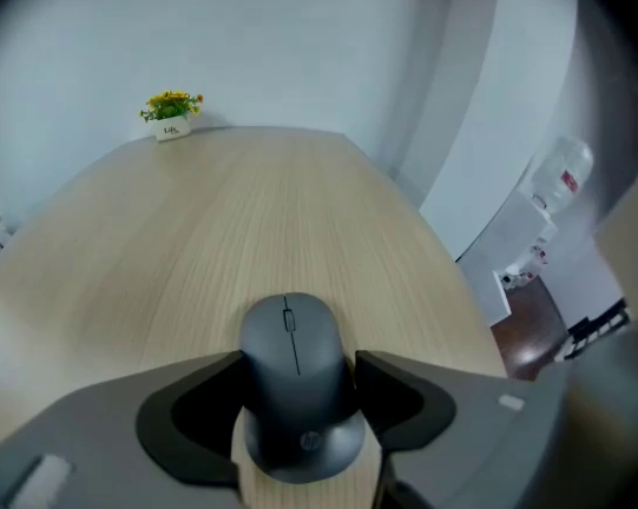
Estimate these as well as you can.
Need depth of the grey computer mouse at 290,338 from the camera.
=> about 9cm
Find which of the surface at 219,126 and the surface at 193,204 lies farther from the camera.
=> the surface at 219,126
Depth estimate for the surface at 324,344, please.
=> about 9cm
I'd like to know the distance between the surface at 146,271 and the grey computer mouse at 290,338.
=> about 14cm
How far is the surface at 362,295 from me, looking through this camera?
=> about 14cm
I'd like the distance from the camera to the surface at 357,225.
=> about 21cm
